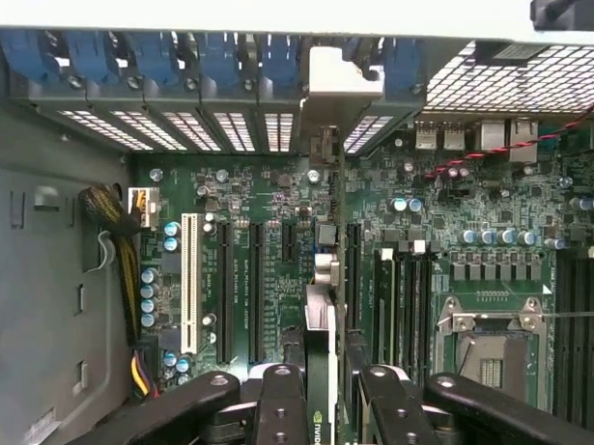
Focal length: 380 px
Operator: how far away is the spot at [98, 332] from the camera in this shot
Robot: 203 millimetres.
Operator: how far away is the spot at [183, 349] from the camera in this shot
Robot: 228 millimetres.
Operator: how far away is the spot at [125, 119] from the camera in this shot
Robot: 161 millimetres.
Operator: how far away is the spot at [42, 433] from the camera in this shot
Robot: 155 millimetres.
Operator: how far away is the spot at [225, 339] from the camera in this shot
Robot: 241 millimetres.
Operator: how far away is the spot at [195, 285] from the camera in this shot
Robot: 230 millimetres.
